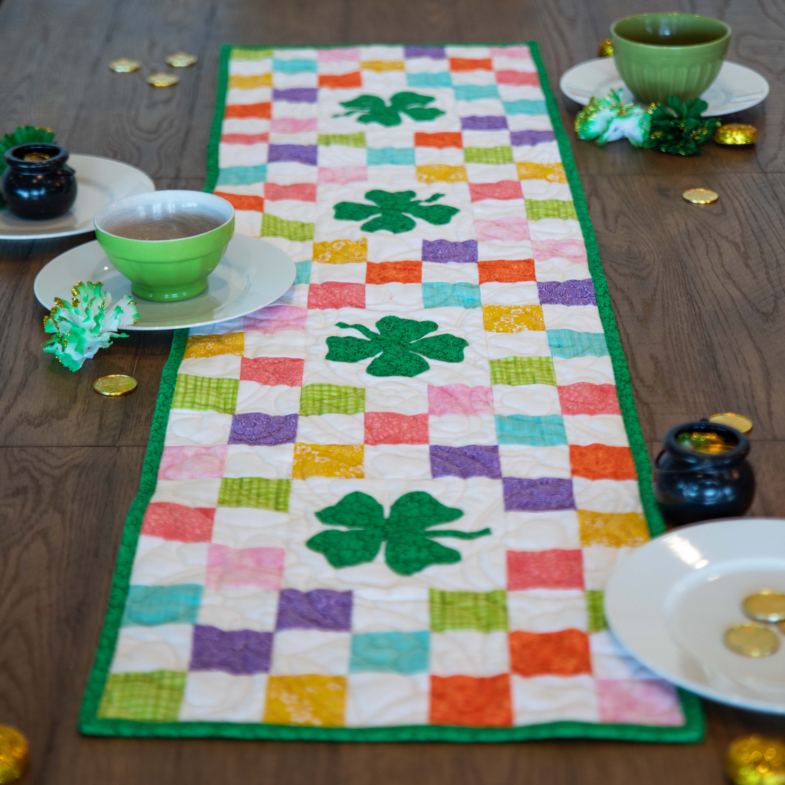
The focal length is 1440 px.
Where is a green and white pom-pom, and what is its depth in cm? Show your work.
Location: (86, 323)
Edge pixels: (45, 351), (127, 295)
Size in the image = √((127 - 45)² + (351 - 295)²) = 99 px
True size ≈ 7.6 cm
Distance = focal length × true size / size in the image = 1440 × 7.6 / 99 = 110.5 cm
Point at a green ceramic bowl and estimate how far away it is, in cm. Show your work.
Location: (166, 257)
Edge pixels: (101, 247), (231, 236)
Size in the image = √((231 - 101)² + (247 - 236)²) = 130 px
True size ≈ 10.5 cm
Distance = focal length × true size / size in the image = 1440 × 10.5 / 130 = 116.3 cm
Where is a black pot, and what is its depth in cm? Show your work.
Location: (703, 477)
Edge pixels: (654, 490), (750, 465)
Size in the image = √((750 - 654)² + (490 - 465)²) = 99 px
True size ≈ 6.5 cm
Distance = focal length × true size / size in the image = 1440 × 6.5 / 99 = 94.5 cm
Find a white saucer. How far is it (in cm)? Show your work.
Location: (221, 296)
Edge pixels: (33, 286), (292, 282)
Size in the image = √((292 - 33)² + (286 - 282)²) = 259 px
True size ≈ 21.6 cm
Distance = focal length × true size / size in the image = 1440 × 21.6 / 259 = 120.1 cm
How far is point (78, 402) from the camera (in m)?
1.087
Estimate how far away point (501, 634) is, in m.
0.905
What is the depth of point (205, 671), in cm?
88.6
